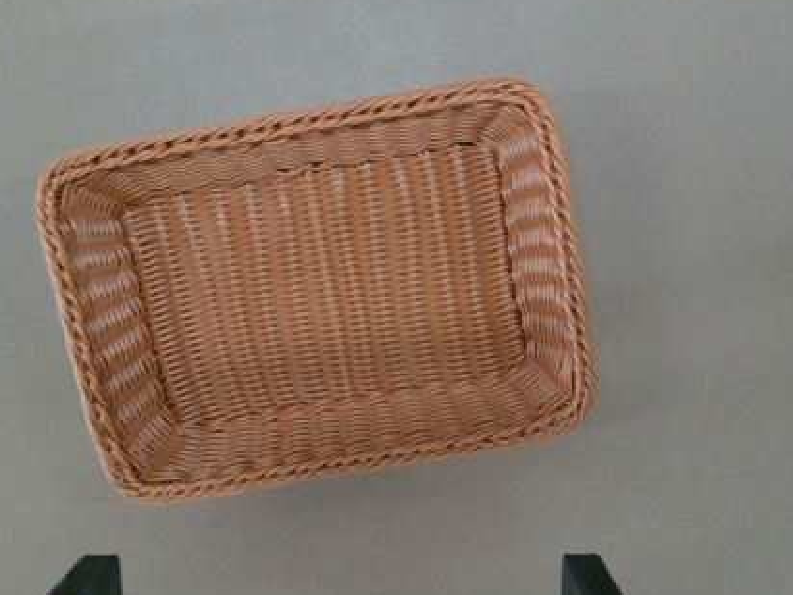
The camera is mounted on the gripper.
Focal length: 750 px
Exceeds 20 in in width: the brown basket?
Options: No | Yes
No
